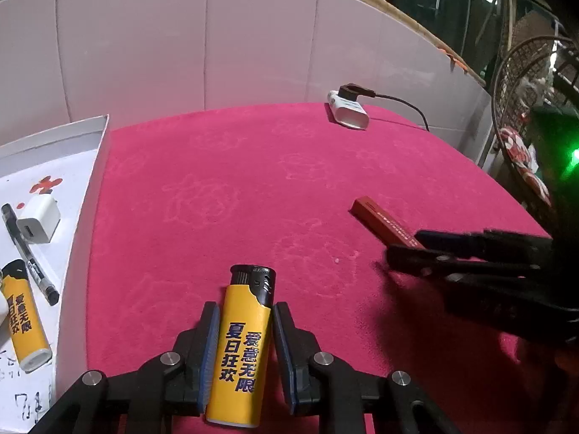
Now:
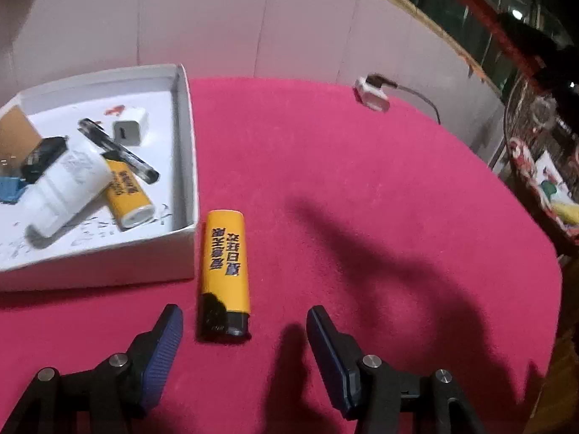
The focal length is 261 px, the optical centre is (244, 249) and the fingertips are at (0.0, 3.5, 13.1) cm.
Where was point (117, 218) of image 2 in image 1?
[18, 360]
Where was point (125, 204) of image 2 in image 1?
[21, 345]
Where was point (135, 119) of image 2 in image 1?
[35, 215]
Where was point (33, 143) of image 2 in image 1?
out of view
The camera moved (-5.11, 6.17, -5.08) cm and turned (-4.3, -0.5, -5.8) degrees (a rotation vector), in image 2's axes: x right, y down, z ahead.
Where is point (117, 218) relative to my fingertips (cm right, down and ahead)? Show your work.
In image 1: (18, 360)
Lens distortion: too large to triangulate
Estimated depth ≈ 15.7 cm
Right of the camera ≈ -8.4 cm
Down from the camera ≈ -2.0 cm
Offset = (right, down, depth) − fingertips = (-8.4, -2.0, 15.7) − (0.0, 3.5, 13.1) = (-8.4, -5.5, 2.6) cm
Between the fingers? no
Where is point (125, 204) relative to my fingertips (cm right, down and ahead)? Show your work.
In image 1: (21, 345)
Lens distortion: too large to triangulate
Estimated depth ≈ 14.9 cm
Right of the camera ≈ -7.4 cm
Down from the camera ≈ -2.8 cm
Offset = (right, down, depth) − fingertips = (-7.4, -2.8, 14.9) − (0.0, 3.5, 13.1) = (-7.4, -6.3, 1.8) cm
Between the fingers? no
